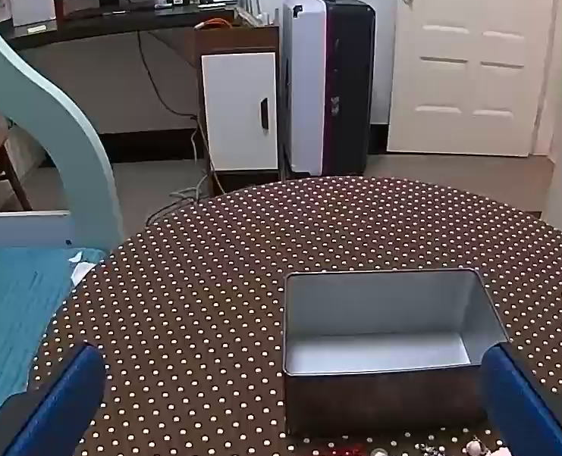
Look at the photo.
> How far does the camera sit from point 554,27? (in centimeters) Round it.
Around 191 cm.
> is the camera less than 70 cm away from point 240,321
Yes.
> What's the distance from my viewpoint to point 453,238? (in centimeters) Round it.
48 cm from the camera.
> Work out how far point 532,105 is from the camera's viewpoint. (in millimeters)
It's about 2157 mm away.
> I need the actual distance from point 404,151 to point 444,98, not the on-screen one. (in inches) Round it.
Around 14 in.
